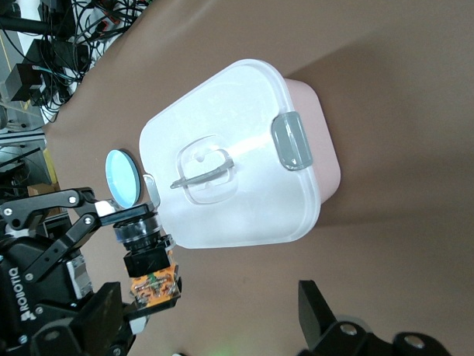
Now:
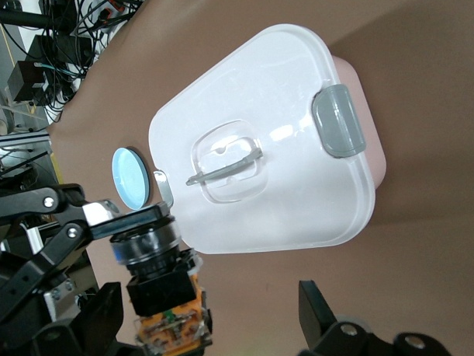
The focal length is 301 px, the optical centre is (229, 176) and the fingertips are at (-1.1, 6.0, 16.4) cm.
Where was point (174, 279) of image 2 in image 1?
[155, 253]
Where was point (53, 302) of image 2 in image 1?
[72, 268]
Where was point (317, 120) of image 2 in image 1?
[275, 139]
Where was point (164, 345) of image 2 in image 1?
[148, 297]
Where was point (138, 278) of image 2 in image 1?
[131, 252]
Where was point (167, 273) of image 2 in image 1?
[151, 248]
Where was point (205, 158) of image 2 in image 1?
[188, 165]
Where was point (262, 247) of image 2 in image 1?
[234, 242]
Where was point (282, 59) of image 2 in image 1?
[249, 88]
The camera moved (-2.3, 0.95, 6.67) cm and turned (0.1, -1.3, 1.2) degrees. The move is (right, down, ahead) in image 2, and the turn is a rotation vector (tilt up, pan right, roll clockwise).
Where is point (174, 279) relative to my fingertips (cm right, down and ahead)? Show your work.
In image 1: (155, 253)
Lens distortion: small, but the parallax is too slight for a reliable depth
Estimated depth ≈ 15.5 cm
Right of the camera = (x - centre x) × depth / focal length = (174 - 229) × 15.5 / 301 = -2.8 cm
Down from the camera = (y - centre y) × depth / focal length = (279 - 176) × 15.5 / 301 = 5.3 cm
From the fingertips = (right, down, depth) - fingertips = (-2.8, 5.3, 15.5) - (-1.1, 6.0, 16.4) = (-1.7, -0.7, -0.9) cm
If I closed now, would that point be between the fingertips? yes
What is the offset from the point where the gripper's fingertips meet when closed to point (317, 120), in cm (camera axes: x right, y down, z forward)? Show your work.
In image 1: (275, 139)
Lens distortion: small
With the camera's turn undone = (275, 139) rotated by (-0.1, 1.3, -1.2) degrees = (281, 138)
Shift in x = 281 - 317 = -36 px
Pixels from centre = 281 - 229 = 52 px
Depth = (focal length × move right - pixels from centre × move ahead) / shift = (301 × (-2.3) - 52 × 6.67) / (-36) = (-692.3 - 346.84) / (-36) = -1039.14 / (-36) = 28.9 cm
Right of the camera = (x - centre x) × depth / focal length = (317 - 229) × 28.9 / 301 = 8.4 cm
Down from the camera = (y - centre y) × depth / focal length = (120 - 176) × 28.9 / 301 = -5.4 cm
From the fingertips = (right, down, depth) - fingertips = (8.4, -5.4, 28.9) - (-1.1, 6.0, 16.4) = (9.5, -11.4, 12.5) cm
If I closed now, would that point be between the fingertips? no
